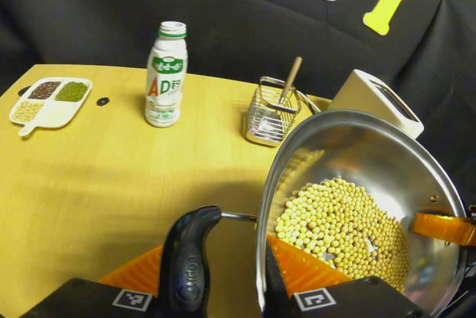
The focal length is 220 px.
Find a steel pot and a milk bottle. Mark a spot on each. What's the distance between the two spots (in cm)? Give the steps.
Steel pot: at (366, 156), depth ≈ 21.9 cm
Milk bottle: at (166, 76), depth ≈ 31.7 cm
Difference in the image plane ≈ 28.4 cm
Depth difference = 31.7 - 21.9 = 9.8 cm
Straight-line distance = sqrt(difference in the image plane^2 + depth difference^2) = sqrt(28.4^2 + 9.8^2) = 30.0 cm
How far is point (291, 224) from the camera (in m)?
0.181
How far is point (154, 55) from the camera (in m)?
0.296
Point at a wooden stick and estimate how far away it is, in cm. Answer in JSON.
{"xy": [292, 76], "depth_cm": 41.1}
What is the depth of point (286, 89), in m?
0.414
